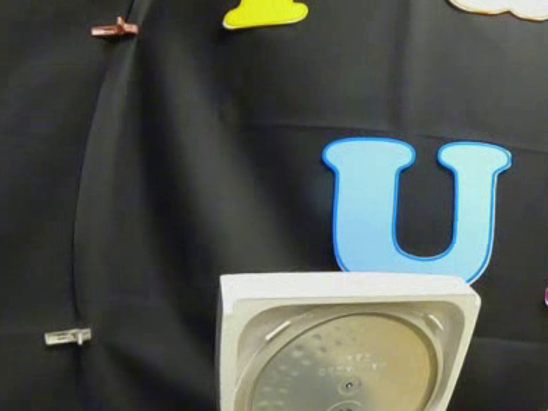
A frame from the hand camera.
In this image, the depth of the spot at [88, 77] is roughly 88.6 centimeters.
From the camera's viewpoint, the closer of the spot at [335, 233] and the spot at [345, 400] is the spot at [345, 400].
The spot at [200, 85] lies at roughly 88.5 centimeters from the camera.
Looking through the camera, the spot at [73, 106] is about 85.7 centimeters away.
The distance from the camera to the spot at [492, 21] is 74.2 centimeters.
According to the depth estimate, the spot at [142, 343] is 83.3 centimeters from the camera.
